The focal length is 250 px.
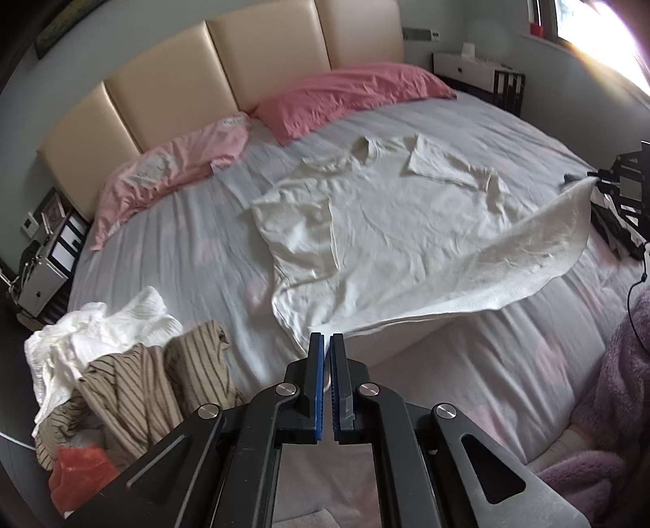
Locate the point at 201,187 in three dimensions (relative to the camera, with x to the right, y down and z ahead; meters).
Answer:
(-0.365, -0.255, 0.645)

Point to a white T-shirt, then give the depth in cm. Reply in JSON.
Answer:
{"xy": [386, 227], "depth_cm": 40.7}

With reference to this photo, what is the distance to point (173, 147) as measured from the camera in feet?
2.361

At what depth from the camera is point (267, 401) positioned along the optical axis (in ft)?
0.234

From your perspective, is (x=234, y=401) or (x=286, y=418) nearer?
(x=286, y=418)

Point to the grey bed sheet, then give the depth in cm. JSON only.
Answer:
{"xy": [183, 243], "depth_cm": 50.9}

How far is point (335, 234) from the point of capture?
41.8 cm

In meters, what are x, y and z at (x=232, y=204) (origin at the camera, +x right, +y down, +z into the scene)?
(-0.217, -0.163, 0.549)

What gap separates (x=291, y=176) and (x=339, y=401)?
56.0 centimetres

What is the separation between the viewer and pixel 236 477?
0.135 feet

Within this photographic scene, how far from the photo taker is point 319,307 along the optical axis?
35.0 cm

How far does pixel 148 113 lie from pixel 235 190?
0.728 meters

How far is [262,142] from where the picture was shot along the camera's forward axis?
72.4cm

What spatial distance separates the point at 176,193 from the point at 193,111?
1.574 feet

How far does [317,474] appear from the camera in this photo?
8.80 inches

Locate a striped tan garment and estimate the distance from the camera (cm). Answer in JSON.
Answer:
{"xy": [154, 390], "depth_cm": 22.4}

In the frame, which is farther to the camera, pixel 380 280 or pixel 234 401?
pixel 380 280

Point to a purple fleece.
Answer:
[617, 390]

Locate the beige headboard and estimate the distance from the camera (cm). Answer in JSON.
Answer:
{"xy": [243, 65], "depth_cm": 72.5}

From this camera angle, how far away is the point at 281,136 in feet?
2.286

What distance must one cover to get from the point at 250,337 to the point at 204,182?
1.769ft

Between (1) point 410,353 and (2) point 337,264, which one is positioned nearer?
(1) point 410,353
